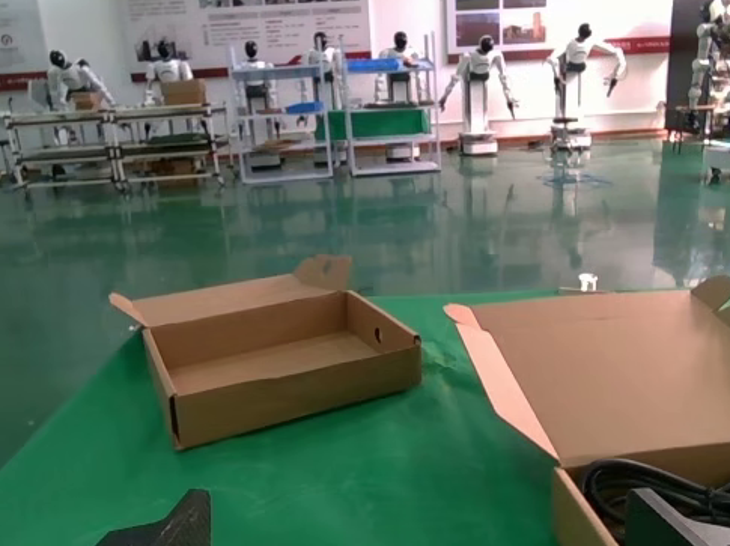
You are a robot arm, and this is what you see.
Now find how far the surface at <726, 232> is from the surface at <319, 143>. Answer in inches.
Around 126.7 inches.
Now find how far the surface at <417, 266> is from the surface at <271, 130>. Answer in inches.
Around 111.0 inches.
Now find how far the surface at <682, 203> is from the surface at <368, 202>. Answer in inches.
Around 83.3 inches.
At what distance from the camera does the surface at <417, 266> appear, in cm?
It's 300.9 centimetres away.
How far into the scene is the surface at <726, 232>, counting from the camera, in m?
The depth is 3.213 metres.
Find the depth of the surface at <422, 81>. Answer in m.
Close to 5.340 metres.
